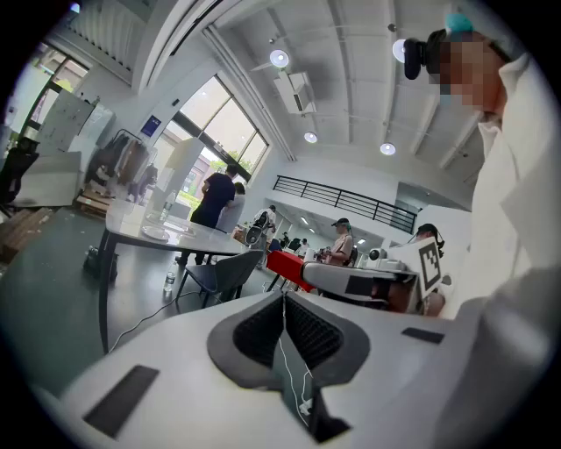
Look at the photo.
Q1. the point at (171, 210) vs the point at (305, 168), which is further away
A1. The point at (305, 168)

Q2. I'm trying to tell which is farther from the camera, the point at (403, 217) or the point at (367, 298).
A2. The point at (403, 217)

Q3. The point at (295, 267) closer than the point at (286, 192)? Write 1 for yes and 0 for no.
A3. 1

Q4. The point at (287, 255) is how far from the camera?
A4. Approx. 2.03 m

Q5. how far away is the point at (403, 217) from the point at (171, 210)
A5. Approx. 6.65 m

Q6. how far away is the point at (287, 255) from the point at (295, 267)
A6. Approx. 0.25 m

